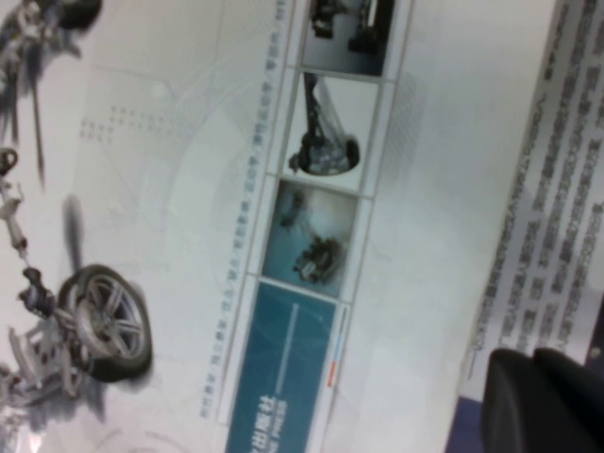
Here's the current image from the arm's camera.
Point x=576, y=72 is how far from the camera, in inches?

5.4

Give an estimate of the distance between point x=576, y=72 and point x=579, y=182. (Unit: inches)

1.0

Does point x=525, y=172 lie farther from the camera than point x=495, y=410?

Yes

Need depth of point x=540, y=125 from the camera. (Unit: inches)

5.5

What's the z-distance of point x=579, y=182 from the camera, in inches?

5.5

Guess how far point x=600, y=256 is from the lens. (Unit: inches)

5.5

